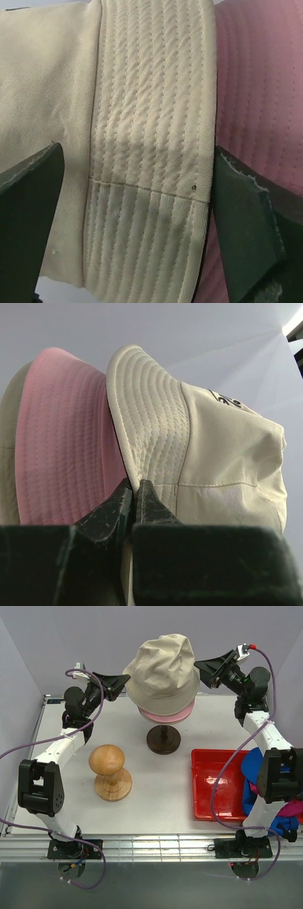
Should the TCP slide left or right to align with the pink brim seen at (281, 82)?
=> right
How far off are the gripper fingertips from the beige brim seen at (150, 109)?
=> 0.8 inches
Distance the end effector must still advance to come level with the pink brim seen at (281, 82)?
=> 1.4 inches
